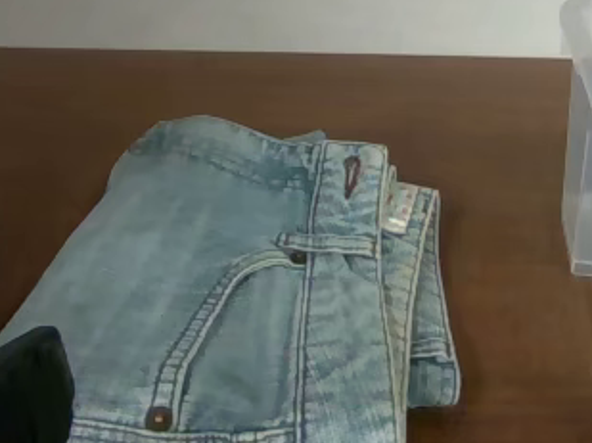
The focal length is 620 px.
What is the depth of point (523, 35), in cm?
61.7
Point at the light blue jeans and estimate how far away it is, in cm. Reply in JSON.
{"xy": [236, 298], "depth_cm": 29.6}
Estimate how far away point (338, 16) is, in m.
0.621
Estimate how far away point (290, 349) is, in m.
0.264
